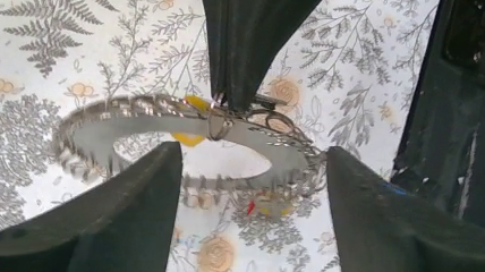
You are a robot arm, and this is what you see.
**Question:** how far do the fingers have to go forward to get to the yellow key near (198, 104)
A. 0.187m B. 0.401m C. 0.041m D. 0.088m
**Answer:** C.

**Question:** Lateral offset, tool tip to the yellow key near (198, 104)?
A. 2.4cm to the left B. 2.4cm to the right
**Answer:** A.

